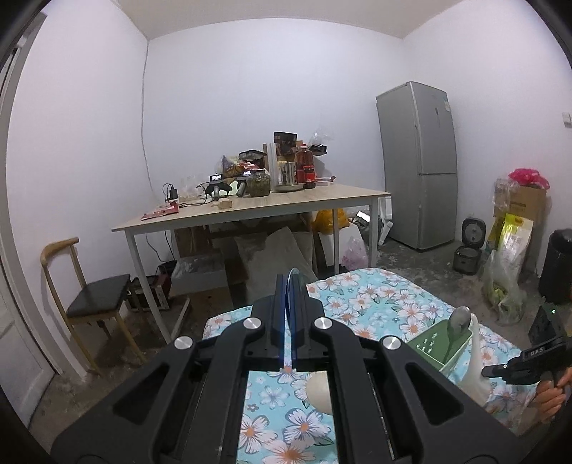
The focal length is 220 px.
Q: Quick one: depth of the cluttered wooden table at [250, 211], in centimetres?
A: It's roughly 83.5 centimetres from the lens.
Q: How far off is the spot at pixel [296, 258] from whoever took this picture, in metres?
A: The spot at pixel [296, 258] sits about 1.467 metres away.
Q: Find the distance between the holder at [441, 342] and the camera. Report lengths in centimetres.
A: 22.5 centimetres from the camera.
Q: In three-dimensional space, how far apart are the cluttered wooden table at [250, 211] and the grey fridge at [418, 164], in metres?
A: About 1.673 metres, straight-line.
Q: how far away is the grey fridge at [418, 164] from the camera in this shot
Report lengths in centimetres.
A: The grey fridge at [418, 164] sits about 169.6 centimetres away.
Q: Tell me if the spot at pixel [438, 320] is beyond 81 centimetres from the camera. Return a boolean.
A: false
